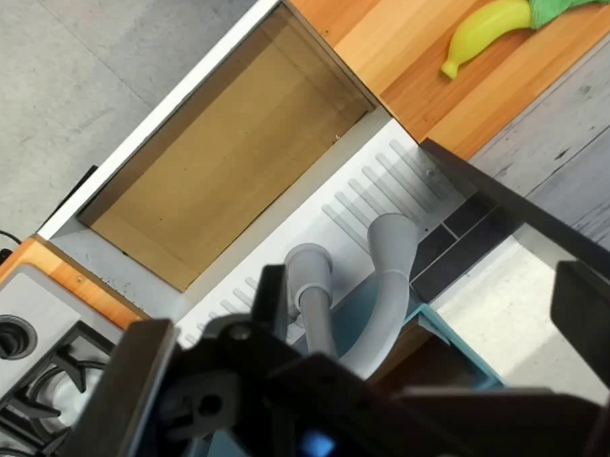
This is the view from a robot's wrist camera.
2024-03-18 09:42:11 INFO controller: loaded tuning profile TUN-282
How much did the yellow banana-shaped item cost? Can't tell from the photo.
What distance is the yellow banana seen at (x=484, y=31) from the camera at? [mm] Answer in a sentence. Looking through the camera, the yellow banana seen at (x=484, y=31) is about 414 mm away.
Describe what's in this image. A wrist camera looks down on what seems to be a small play kitchen, with a grey curved tap, an empty tan-bottomed recess, part of a stove and a yellow banana on a wood-look counter, with black gripper parts in front.
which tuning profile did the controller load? The controller loaded tuning profile TUN-282.
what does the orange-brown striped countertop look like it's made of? It looks like wood, or a wood-effect surface.
